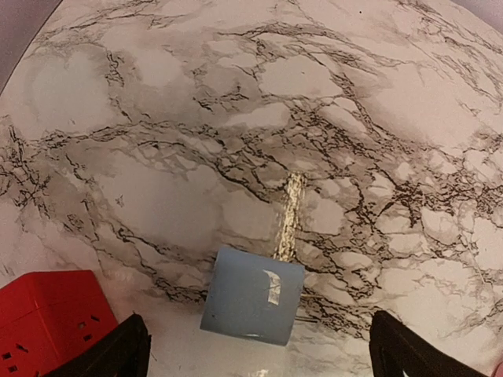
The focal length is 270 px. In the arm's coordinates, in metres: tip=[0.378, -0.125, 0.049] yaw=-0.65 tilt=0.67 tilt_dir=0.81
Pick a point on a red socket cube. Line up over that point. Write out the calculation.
Red socket cube: at (47, 318)
Where the gripper would land: (255, 321)
Offset right in the picture ≈ -0.086 m
Offset up in the picture ≈ 0.000 m
Picture right, in the arm's axes = (cos(yaw), sin(yaw)) = (cos(-0.65), sin(-0.65)) = (0.796, -0.605)
Picture up, in the arm's axes = (-sin(yaw), cos(yaw)) = (0.605, 0.796)
Move = offset right × picture right + offset up × picture up = -0.086 × (0.796, -0.605) + 0.000 × (0.605, 0.796) = (-0.068, 0.052) m
Target = tip + move = (0.378, -0.125) + (-0.068, 0.052) = (0.310, -0.073) m
Distance to move = √((-0.068)² + 0.052²) = 0.086 m
Lined up to begin with (within 0.02 m)? 0.086 ≥ 0.02, so no
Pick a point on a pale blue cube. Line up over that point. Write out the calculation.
Pale blue cube: at (251, 296)
Where the gripper would land: (255, 321)
Offset right in the picture ≈ -0.001 m
Offset up in the picture ≈ 0.012 m
Picture right, in the arm's axes = (cos(yaw), sin(yaw)) = (cos(-0.65), sin(-0.65)) = (0.796, -0.605)
Picture up, in the arm's axes = (-sin(yaw), cos(yaw)) = (0.605, 0.796)
Move = offset right × picture right + offset up × picture up = -0.001 × (0.796, -0.605) + 0.012 × (0.605, 0.796) = (0.006, 0.010) m
Target = tip + move = (0.378, -0.125) + (0.006, 0.010) = (0.384, -0.115) m
Distance to move = √(0.006² + 0.010²) = 0.012 m
Lined up to begin with (within 0.02 m)? 0.012 < 0.02, so yes
